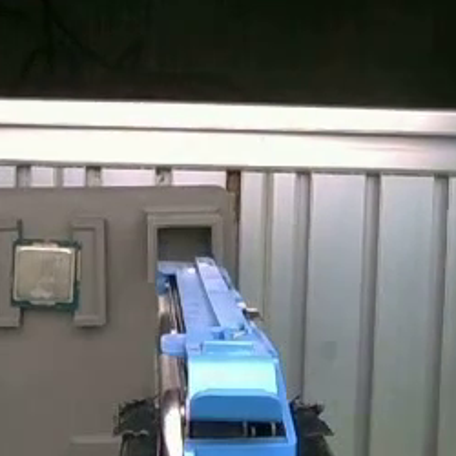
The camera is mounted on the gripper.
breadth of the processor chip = 3 cm.
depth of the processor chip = 39 cm.
